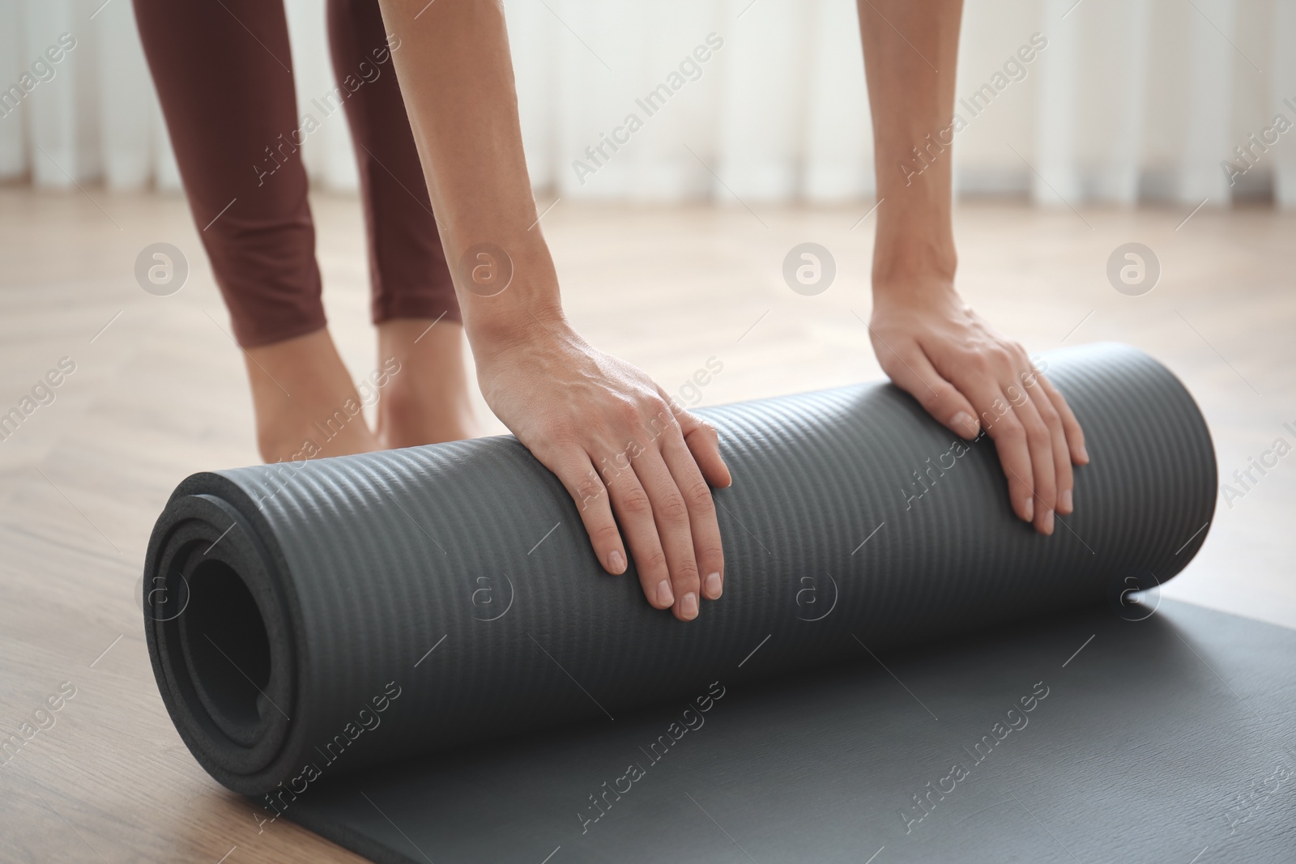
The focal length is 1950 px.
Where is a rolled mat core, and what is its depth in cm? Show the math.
Pixel: (580, 640)
Edges: (152, 648), (1209, 477)
Span in the image = √((1209 - 152)² + (648 - 477)²) = 1071 px
Actual span ≈ 61.0 cm
Distance = focal length × actual span / span in the image = 1950 × 61.0 / 1071 = 111.1 cm
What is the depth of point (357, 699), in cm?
103.2
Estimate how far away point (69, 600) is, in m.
1.335
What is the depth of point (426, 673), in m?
1.051
